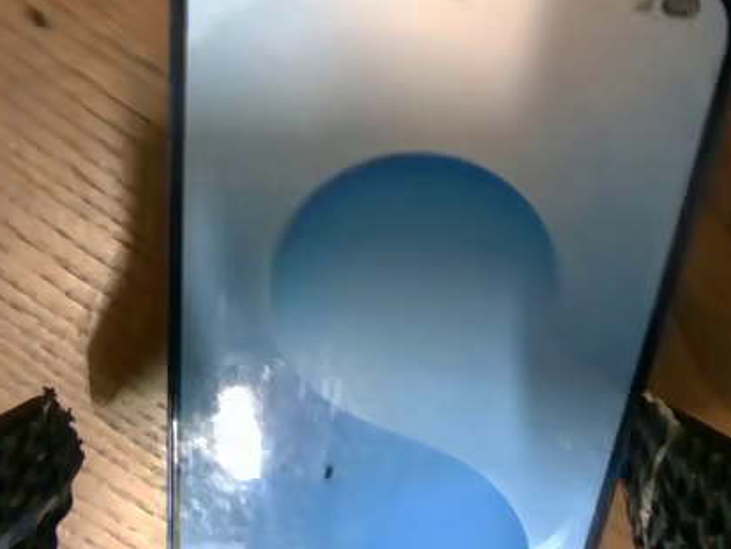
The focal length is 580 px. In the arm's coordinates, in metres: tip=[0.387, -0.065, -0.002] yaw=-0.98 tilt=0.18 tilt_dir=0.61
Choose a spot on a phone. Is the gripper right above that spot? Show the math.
Phone: pixel (447, 99)
Spot straight below the gripper: (346, 422)
Offset right in the picture ≈ 0.014 m
Offset up in the picture ≈ 0.055 m
Picture right, in the arm's axes = (cos(yaw), sin(yaw)) = (cos(-0.98), sin(-0.98)) = (0.557, -0.830)
Picture up, in the arm's axes = (-sin(yaw), cos(yaw)) = (0.830, 0.557)
Move = offset right · picture right + offset up · picture up = 0.014 · (0.557, -0.830) + 0.055 · (0.830, 0.557) = (0.053, 0.019) m
Target = tip + move = (0.387, -0.065) + (0.053, 0.019) = (0.440, -0.046) m
Distance to move = √(0.053² + 0.019²) = 0.056 m
Lined up (within 0.02 m)? 0.056 ≥ 0.02, so no
